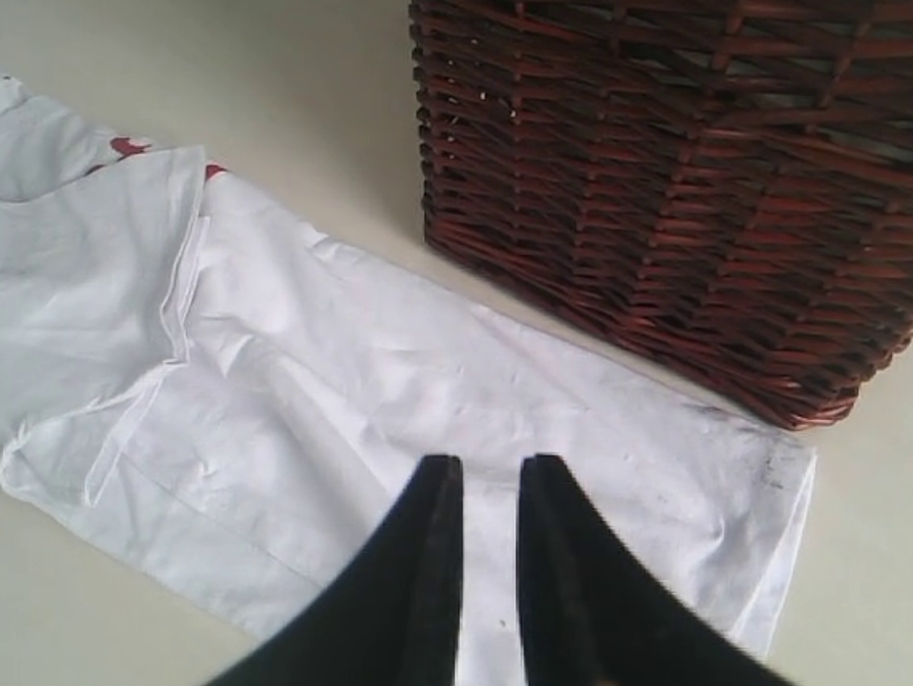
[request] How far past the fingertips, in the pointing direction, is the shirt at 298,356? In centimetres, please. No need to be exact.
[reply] 33 centimetres forward.
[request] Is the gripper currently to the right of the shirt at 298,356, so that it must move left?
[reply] Yes
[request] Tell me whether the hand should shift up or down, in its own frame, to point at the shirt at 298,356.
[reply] Go down.
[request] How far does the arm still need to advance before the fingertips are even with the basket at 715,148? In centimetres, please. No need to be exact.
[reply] 22 centimetres ahead.
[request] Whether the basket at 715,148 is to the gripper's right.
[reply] Yes
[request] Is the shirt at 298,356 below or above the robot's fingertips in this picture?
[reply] The shirt at 298,356 appears above the robot's fingertips in the picture.
